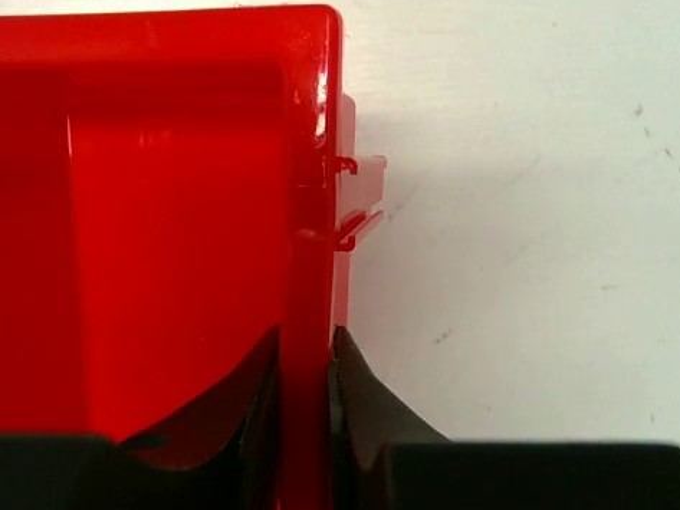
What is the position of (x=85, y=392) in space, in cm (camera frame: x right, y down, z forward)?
(-9.6, 5.2, 20.8)

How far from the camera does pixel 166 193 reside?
0.642ft

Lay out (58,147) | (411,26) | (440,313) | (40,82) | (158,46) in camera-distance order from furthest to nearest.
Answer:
1. (440,313)
2. (411,26)
3. (58,147)
4. (40,82)
5. (158,46)

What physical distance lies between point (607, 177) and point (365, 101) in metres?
0.11

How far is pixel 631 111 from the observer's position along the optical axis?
23.2 cm

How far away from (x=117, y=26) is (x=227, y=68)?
0.069 feet

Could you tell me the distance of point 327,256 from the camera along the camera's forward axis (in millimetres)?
107

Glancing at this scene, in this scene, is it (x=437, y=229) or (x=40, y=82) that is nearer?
(x=40, y=82)

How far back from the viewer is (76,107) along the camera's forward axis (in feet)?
0.60

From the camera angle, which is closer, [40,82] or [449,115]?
[40,82]

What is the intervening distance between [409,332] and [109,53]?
0.538 ft

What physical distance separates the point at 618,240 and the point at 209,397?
20.6 cm

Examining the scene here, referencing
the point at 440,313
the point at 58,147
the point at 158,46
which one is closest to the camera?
the point at 158,46

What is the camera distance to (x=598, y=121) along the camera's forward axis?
9.07 inches

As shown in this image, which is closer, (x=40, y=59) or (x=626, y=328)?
(x=40, y=59)

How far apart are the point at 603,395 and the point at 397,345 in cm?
10.1

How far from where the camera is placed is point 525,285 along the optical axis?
23.9 centimetres

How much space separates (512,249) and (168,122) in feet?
0.47

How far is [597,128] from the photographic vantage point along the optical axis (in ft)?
0.76

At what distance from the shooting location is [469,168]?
0.743ft

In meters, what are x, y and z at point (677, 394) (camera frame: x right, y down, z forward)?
(0.158, 0.065, 0.260)

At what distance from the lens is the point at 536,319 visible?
24.2 cm

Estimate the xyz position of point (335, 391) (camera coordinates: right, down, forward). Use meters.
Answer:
(-0.001, 0.024, 0.099)
